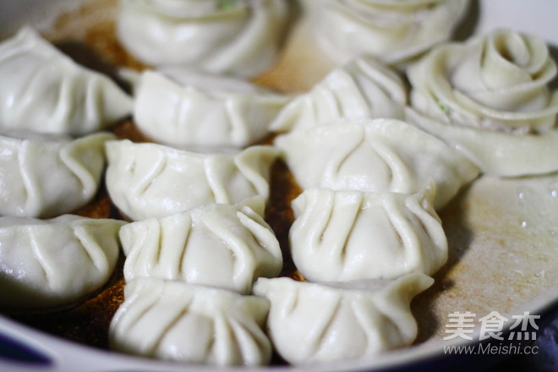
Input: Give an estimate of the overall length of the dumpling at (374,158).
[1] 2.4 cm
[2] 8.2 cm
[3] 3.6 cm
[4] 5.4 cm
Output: 2
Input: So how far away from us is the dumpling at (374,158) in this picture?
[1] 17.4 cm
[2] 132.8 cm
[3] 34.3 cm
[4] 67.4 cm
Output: 3
